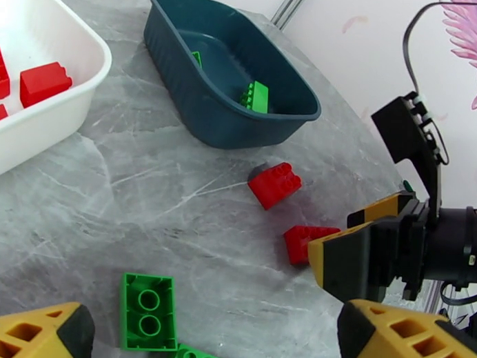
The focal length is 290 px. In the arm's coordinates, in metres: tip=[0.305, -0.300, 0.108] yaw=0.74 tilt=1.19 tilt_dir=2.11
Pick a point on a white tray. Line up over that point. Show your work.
White tray: at (14, 14)
Where the gripper would land: (157, 338)
Gap right in the image ≈ -0.239 m
Gap up in the image ≈ 0.284 m
Image right, in the arm's axes = (cos(yaw), sin(yaw)) = (cos(0.74), sin(0.74)) = (0.738, 0.674)
Image up, in the arm's axes = (-sin(yaw), cos(yaw)) = (-0.674, 0.738)
Move = gap right × image right + gap up × image up = -0.239 × (0.738, 0.674) + 0.284 × (-0.674, 0.738) = (-0.368, 0.049) m
New position = tip + move = (0.305, -0.300) + (-0.368, 0.049) = (-0.063, -0.251) m
Distance to move = √((-0.368)² + 0.049²) = 0.371 m
Lined up already (within 0.02 m)? 0.371 ≥ 0.02, so no
